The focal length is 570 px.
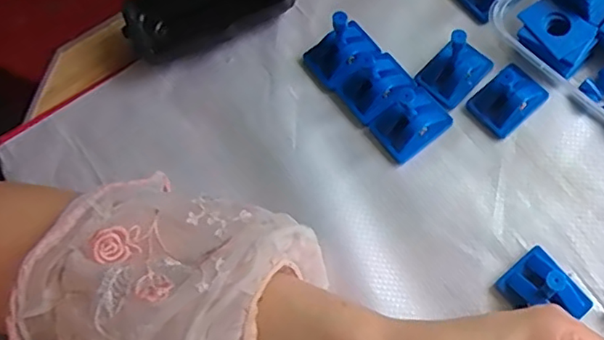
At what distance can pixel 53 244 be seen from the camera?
0.969 ft

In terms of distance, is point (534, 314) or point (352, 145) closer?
point (534, 314)

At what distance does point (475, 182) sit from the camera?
0.34 metres

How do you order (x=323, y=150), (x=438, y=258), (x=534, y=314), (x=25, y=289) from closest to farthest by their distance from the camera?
1. (x=534, y=314)
2. (x=25, y=289)
3. (x=438, y=258)
4. (x=323, y=150)

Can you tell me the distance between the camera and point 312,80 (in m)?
0.39

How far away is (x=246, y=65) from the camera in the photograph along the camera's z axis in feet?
1.30

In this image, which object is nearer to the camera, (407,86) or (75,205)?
(75,205)

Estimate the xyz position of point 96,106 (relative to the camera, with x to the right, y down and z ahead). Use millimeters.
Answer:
(-134, -44, 414)

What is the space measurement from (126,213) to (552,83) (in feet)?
0.86

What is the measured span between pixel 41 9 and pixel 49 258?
0.96 m

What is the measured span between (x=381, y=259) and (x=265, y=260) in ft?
0.28

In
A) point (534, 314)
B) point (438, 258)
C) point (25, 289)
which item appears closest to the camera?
point (534, 314)

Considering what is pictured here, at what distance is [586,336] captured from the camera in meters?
0.24

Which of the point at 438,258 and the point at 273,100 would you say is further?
the point at 273,100

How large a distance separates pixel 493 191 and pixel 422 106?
0.07m

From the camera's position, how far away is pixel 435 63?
1.189ft

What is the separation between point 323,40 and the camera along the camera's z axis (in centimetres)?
37.9

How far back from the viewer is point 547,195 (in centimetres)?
32.7

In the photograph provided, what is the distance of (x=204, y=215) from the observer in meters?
0.31

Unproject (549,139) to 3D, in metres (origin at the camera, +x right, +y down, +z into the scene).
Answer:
(0.156, -0.019, 0.338)

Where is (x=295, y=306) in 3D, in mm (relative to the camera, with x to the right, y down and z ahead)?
(-1, 63, 279)

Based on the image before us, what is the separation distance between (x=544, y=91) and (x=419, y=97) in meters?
0.08
